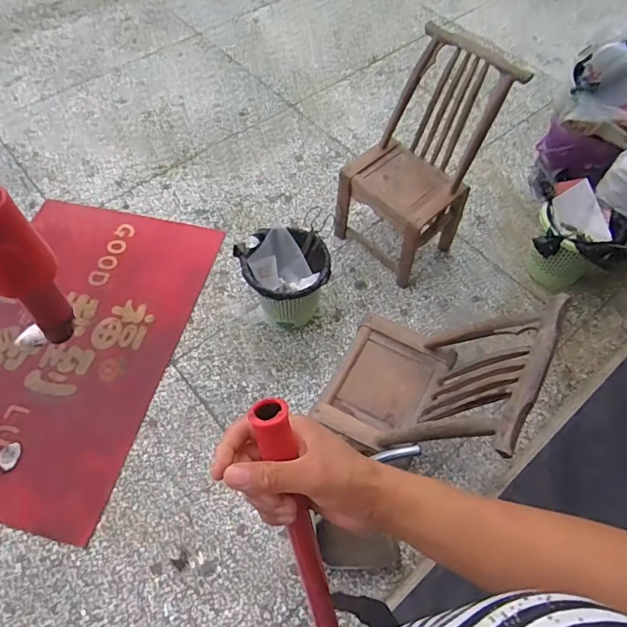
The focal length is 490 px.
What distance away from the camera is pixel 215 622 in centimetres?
127.4

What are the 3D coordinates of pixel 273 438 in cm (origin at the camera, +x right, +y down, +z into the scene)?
(-2.8, 8.7, 34.4)

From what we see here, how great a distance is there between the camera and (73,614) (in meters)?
1.273

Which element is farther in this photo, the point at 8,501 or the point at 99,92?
the point at 99,92

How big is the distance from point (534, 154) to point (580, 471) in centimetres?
148.9

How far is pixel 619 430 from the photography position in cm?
149.8

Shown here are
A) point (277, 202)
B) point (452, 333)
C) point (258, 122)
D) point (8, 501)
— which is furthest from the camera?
point (258, 122)

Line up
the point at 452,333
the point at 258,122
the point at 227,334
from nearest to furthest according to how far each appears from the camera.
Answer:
the point at 452,333 < the point at 227,334 < the point at 258,122

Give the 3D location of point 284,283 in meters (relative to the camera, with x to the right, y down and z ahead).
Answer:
(-0.097, -0.102, 1.645)

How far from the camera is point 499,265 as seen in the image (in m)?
1.960

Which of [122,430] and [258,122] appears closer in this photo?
[122,430]

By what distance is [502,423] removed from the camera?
0.887m

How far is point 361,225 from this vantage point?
6.639ft

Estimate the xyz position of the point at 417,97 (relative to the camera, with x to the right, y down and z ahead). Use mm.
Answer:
(517, -1073, 2449)

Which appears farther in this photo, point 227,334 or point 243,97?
point 243,97

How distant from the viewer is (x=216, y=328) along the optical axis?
68.35 inches

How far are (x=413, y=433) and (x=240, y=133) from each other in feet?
5.647

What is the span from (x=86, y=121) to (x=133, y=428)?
149.3 centimetres

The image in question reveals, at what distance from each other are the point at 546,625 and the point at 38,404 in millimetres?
1655

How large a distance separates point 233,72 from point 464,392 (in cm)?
216.8

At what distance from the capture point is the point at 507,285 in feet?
6.209

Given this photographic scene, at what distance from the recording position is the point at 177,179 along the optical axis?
2.111 meters

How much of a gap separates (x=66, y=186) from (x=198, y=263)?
71.4 cm
